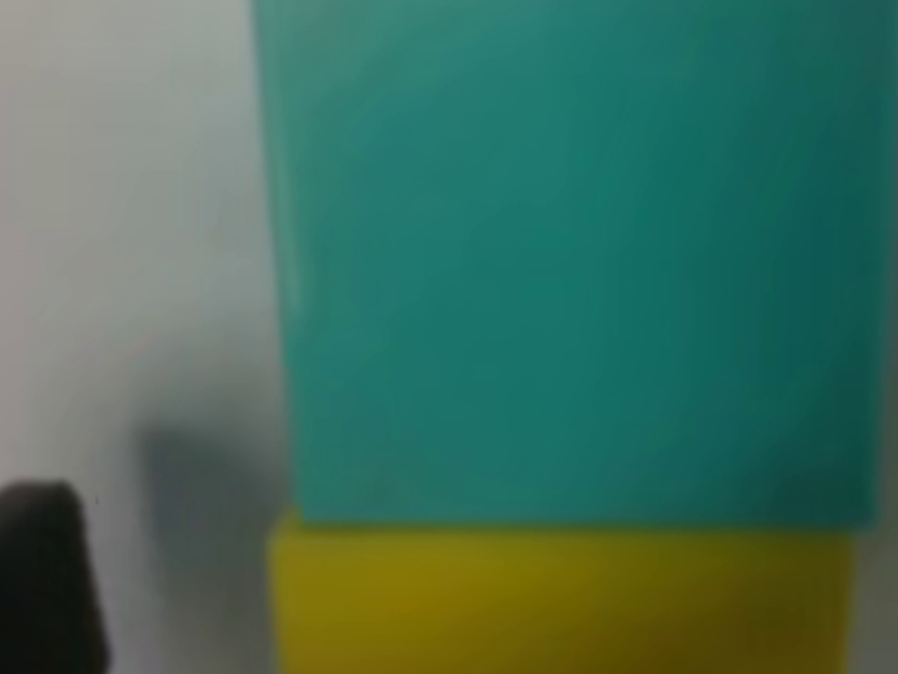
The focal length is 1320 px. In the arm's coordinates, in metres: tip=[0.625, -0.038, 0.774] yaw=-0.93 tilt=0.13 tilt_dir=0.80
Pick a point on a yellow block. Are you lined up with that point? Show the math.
Yellow block: at (564, 616)
Spot straight below the gripper: (614, 522)
Gap right in the image ~ -0.005 m
Gap up in the image ~ 0.005 m, ignoring height (the point only appears below the landing spot because of the viewpoint)
Image right, in the arm's axes = (cos(yaw), sin(yaw)) = (cos(-0.93), sin(-0.93)) = (0.598, -0.802)
Image up, in the arm's axes = (-sin(yaw), cos(yaw)) = (0.802, 0.598)
Move = gap right * image right + gap up * image up = -0.005 * (0.598, -0.802) + 0.005 * (0.802, 0.598) = (0.001, 0.007) m
New position = tip + move = (0.625, -0.038) + (0.001, 0.007) = (0.626, -0.031) m
Length of the move = sqrt(0.001**2 + 0.007**2) = 0.007 m
Lined up (within 0.02 m)? 0.007 < 0.02, so yes
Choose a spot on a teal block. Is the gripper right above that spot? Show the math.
Teal block: at (579, 203)
Spot straight below the gripper: (614, 522)
Gap right in the image ~ -0.004 m
Gap up in the image ~ 0.037 m
Image right, in the arm's axes = (cos(yaw), sin(yaw)) = (cos(-0.93), sin(-0.93)) = (0.598, -0.802)
Image up, in the arm's axes = (-sin(yaw), cos(yaw)) = (0.802, 0.598)
Move = gap right * image right + gap up * image up = -0.004 * (0.598, -0.802) + 0.037 * (0.802, 0.598) = (0.027, 0.025) m
New position = tip + move = (0.625, -0.038) + (0.027, 0.025) = (0.652, -0.013) m
Length of the move = sqrt(0.027**2 + 0.025**2) = 0.037 m
Lined up (within 0.02 m)? 0.037 >= 0.02, so no
